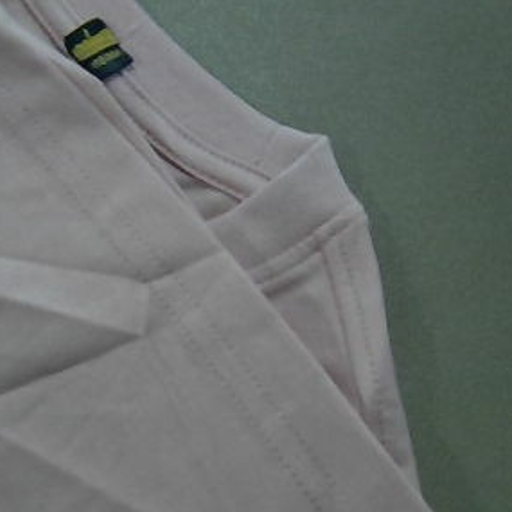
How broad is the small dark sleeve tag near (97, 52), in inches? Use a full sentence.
Measured across, the small dark sleeve tag near (97, 52) comes to 0.5 inches.

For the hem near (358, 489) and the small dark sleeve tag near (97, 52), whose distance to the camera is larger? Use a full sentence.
As for the hem near (358, 489) and the small dark sleeve tag near (97, 52), the farther away is the small dark sleeve tag.

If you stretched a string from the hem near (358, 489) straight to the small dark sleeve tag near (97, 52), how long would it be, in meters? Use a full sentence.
Measured in 3D, the distance from the hem near (358, 489) to the small dark sleeve tag near (97, 52) is 0.130 meters.

